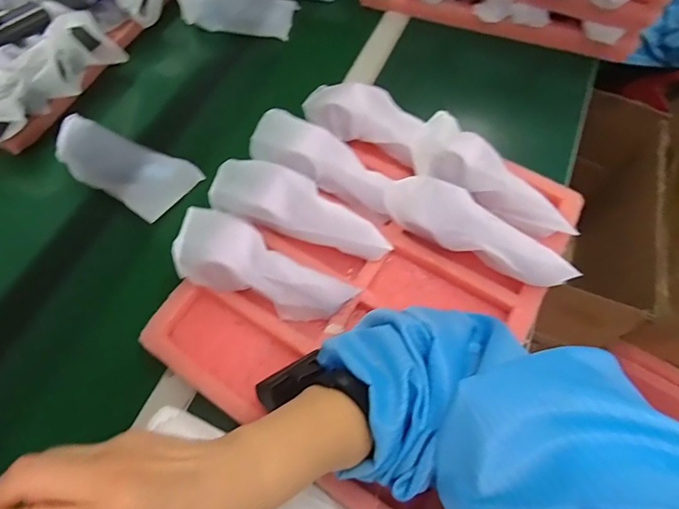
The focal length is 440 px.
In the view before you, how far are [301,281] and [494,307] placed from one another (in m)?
0.212

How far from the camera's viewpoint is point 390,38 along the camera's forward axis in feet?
2.365

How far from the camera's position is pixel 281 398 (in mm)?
373

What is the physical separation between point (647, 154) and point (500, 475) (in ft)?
3.567

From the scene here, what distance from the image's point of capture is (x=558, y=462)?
259mm

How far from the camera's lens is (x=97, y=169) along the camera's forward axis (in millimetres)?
536

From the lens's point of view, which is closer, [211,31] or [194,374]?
[194,374]

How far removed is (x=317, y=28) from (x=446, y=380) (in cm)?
63.8

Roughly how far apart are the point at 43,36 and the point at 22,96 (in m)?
0.119

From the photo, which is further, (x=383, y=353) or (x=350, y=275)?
(x=350, y=275)

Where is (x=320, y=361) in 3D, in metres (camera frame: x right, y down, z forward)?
(-0.018, 0.094, 0.392)

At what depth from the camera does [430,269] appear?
51.1cm

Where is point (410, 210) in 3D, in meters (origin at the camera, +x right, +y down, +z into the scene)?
(0.075, -0.049, 0.497)

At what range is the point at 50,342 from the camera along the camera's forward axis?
1.711 feet

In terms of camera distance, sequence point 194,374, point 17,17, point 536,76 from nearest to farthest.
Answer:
1. point 194,374
2. point 17,17
3. point 536,76

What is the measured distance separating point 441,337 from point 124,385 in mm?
461

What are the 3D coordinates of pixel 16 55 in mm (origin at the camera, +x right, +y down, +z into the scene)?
(-476, -294, 582)

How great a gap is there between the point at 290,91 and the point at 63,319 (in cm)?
49.6

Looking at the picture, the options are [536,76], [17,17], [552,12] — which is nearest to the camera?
[17,17]

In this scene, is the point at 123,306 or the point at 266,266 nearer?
the point at 266,266

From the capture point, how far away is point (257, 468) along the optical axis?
0.905 ft

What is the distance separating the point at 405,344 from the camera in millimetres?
364

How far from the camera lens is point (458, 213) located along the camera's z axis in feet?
1.581
